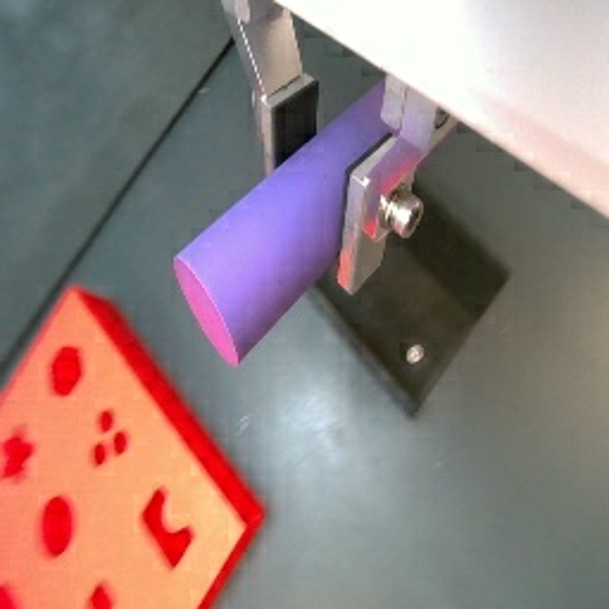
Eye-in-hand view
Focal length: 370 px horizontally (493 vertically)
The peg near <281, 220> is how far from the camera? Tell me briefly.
5.1 inches.

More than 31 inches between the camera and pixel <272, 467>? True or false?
false

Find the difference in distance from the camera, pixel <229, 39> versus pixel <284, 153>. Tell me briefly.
9.5 inches farther.

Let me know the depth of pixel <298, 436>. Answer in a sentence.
Pixel <298, 436> sits about 12.4 inches away.

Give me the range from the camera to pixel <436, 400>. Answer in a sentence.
I'd say 11.5 inches.

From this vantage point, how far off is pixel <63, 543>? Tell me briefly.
Looks like 12.2 inches.

